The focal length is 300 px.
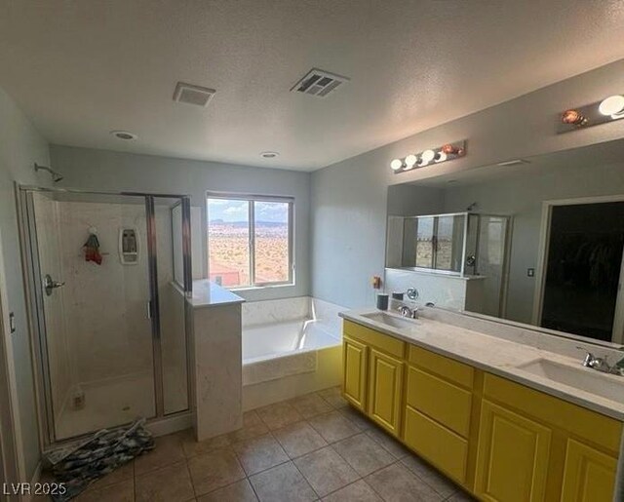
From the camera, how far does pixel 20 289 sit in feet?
6.18

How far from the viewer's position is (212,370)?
7.56 ft

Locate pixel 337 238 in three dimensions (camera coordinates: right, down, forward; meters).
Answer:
(0.31, -0.15, 3.65)

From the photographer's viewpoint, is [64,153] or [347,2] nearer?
[347,2]

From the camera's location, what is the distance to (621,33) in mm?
1284

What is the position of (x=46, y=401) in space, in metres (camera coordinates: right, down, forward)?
(-1.87, 1.05, 2.13)

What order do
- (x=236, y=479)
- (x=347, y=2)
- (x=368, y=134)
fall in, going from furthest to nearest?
(x=368, y=134) > (x=236, y=479) > (x=347, y=2)

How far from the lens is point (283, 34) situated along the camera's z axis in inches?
51.2

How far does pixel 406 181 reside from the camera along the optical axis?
270 cm

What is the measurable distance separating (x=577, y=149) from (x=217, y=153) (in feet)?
9.60

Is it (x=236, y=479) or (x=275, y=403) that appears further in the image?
(x=275, y=403)

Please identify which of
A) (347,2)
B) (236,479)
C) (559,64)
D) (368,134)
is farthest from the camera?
(368,134)

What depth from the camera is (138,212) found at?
2832mm

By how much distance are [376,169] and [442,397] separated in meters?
2.08

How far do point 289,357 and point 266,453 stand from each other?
80 cm

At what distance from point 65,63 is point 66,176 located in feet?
6.05

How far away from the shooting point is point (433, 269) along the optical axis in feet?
8.67

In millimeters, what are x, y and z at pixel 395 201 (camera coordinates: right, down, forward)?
(797, -475, 2898)

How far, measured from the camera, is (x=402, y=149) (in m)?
2.73

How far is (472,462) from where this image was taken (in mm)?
1696

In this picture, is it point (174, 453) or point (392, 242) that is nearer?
point (174, 453)

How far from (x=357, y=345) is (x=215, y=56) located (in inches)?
86.3

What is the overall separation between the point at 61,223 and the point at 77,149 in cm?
74
